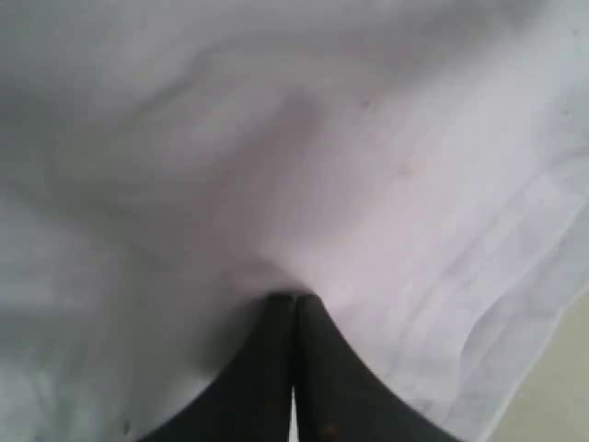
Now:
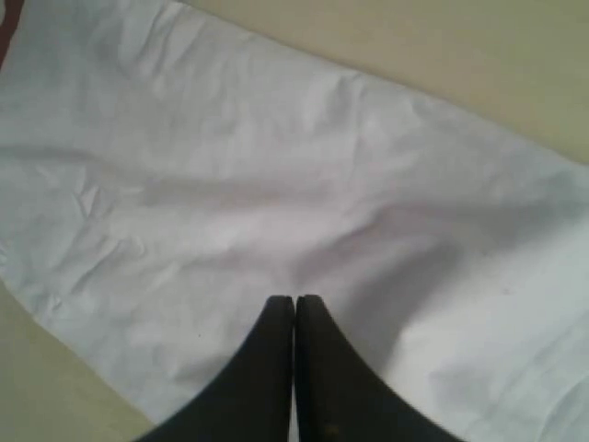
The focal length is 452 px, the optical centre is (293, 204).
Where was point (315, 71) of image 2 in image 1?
out of view
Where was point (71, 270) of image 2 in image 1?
out of view
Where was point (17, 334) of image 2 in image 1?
out of view
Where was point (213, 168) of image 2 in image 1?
out of view
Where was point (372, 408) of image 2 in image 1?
on the gripper
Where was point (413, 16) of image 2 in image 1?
out of view
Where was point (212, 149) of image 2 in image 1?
out of view
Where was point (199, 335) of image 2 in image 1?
out of view
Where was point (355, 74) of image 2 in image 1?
out of view
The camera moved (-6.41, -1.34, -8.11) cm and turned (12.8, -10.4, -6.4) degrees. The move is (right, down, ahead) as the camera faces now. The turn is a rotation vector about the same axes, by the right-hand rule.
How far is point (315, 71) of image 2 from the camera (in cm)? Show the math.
In image 1: out of view, so can't triangulate
Depth ≈ 26.3 cm
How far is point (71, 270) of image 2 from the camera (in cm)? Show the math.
In image 1: out of view, so can't triangulate
Depth ≈ 30.9 cm
